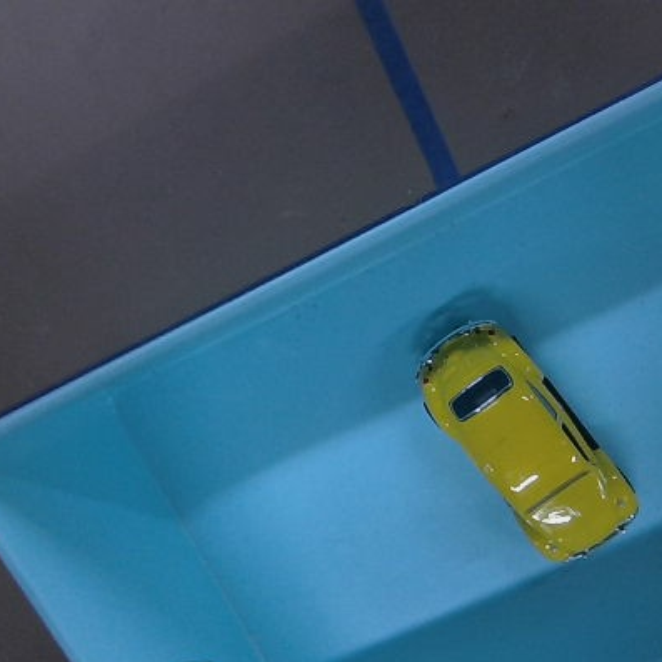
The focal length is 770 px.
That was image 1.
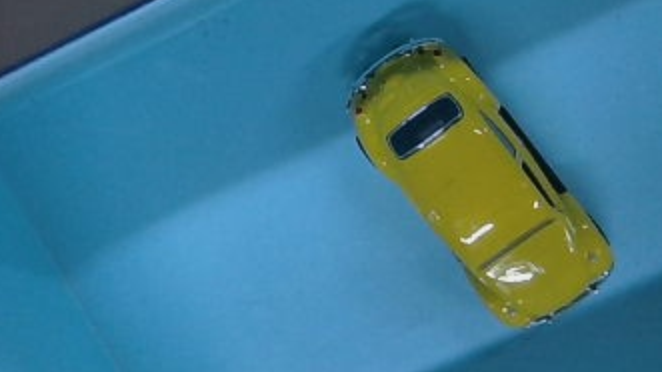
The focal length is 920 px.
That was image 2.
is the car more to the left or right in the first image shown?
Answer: right
